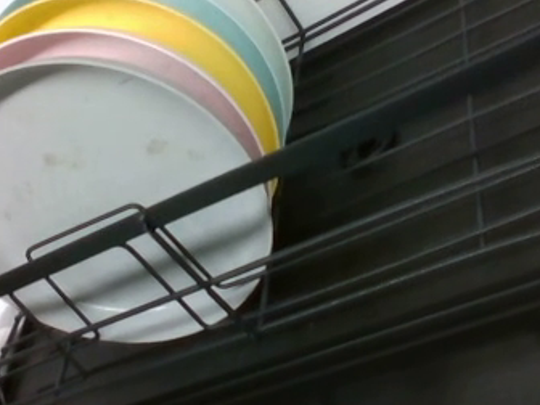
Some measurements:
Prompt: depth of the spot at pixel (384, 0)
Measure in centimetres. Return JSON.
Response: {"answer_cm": 68.7}

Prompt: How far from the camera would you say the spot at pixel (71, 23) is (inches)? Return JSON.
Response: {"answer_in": 19.3}

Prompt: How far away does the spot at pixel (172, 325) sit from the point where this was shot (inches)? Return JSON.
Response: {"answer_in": 21.1}

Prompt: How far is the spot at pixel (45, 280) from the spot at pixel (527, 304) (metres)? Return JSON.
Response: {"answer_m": 0.253}

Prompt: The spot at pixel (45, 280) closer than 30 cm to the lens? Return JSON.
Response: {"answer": false}

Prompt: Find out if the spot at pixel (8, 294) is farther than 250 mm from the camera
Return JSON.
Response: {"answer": true}

